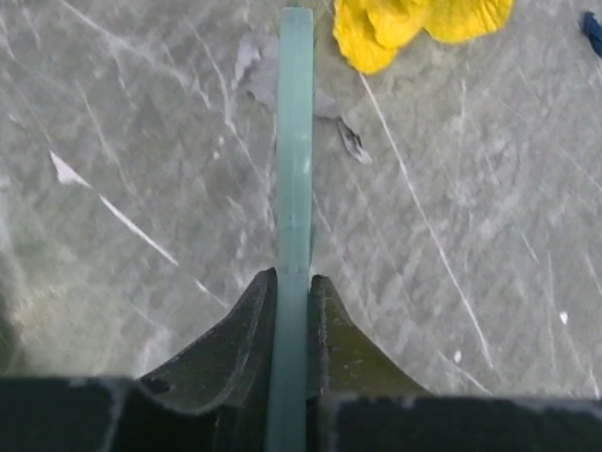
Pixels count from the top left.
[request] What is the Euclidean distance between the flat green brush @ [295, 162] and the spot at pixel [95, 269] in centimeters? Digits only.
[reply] 21.9
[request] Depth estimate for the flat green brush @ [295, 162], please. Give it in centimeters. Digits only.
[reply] 15.6
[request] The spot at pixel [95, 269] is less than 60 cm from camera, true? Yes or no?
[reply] yes
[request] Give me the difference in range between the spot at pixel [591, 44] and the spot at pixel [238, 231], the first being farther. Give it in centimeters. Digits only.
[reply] 12.0
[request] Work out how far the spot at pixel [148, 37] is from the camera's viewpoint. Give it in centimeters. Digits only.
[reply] 35.7
